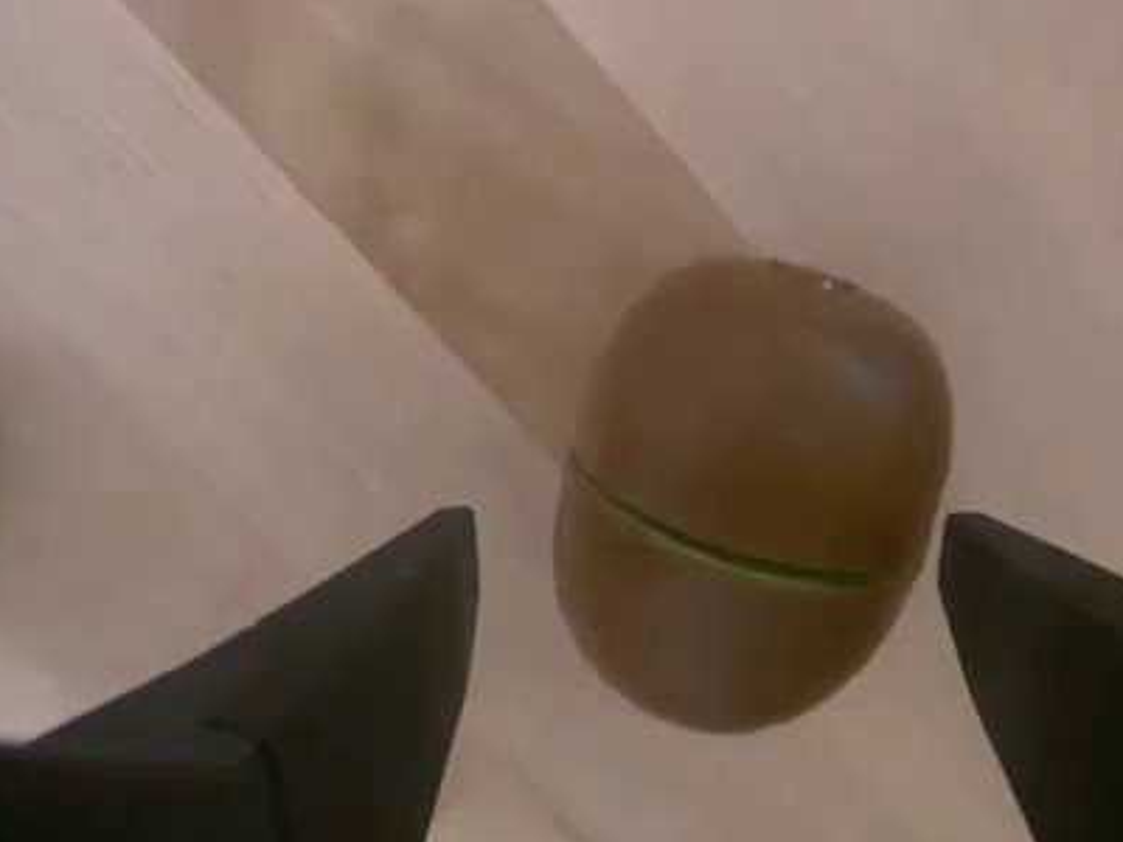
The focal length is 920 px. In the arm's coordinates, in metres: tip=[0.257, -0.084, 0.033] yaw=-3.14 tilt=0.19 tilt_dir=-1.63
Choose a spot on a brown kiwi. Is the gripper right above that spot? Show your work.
Brown kiwi: at (759, 464)
Where the gripper would land: (728, 564)
Offset right in the image ~ 0.003 m
Offset up in the image ~ 0.012 m
Image right, in the arm's axes = (cos(yaw), sin(yaw)) = (cos(-3.14), sin(-3.14)) = (-1.000, -0.002)
Image up, in the arm's axes = (-sin(yaw), cos(yaw)) = (0.002, -1.000)
Move = offset right * image right + offset up * image up = 0.003 * (-1.000, -0.002) + 0.012 * (0.002, -1.000) = (-0.003, -0.012) m
Goal = tip + move = (0.257, -0.084) + (-0.003, -0.012) = (0.254, -0.096) m
Distance to move = sqrt((-0.003)**2 + (-0.012)**2) = 0.012 m
Lined up (within 0.02 m)? 0.012 < 0.02, so yes
